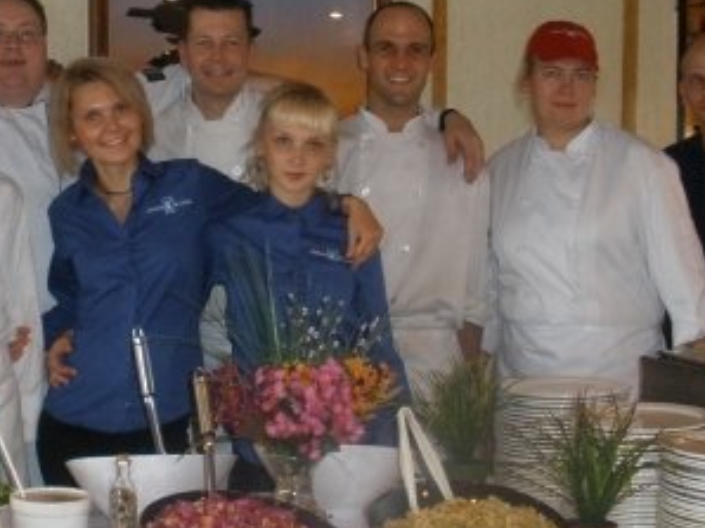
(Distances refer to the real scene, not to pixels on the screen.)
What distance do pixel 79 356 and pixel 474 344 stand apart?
47.6 inches

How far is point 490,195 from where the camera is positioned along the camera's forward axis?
11.9 ft

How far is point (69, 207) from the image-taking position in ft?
9.61

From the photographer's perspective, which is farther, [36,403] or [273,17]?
[273,17]

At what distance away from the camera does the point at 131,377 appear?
2.89 meters

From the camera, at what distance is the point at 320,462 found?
2.25m

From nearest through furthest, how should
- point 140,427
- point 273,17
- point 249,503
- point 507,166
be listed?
point 249,503 < point 140,427 < point 507,166 < point 273,17

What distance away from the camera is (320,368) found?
6.73 feet

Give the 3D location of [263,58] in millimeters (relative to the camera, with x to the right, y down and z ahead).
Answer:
(-308, -713, 4874)

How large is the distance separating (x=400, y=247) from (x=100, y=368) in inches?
40.4

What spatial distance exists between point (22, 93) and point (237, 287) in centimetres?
105

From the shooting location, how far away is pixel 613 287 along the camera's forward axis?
11.0 ft

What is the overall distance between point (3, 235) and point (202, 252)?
424 mm

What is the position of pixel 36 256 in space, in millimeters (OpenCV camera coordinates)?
(-746, -17, 3281)

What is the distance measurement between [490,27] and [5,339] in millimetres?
2716

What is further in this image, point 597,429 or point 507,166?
point 507,166

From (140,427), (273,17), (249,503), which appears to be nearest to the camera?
(249,503)

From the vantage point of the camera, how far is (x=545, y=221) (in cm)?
338

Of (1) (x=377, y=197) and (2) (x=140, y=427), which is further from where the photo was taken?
(1) (x=377, y=197)

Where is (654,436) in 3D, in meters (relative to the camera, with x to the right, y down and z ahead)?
(0.46, 0.27, 2.21)

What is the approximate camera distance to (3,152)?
11.0 feet

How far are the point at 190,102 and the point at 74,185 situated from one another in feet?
2.38

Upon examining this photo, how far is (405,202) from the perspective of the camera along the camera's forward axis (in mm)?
3637
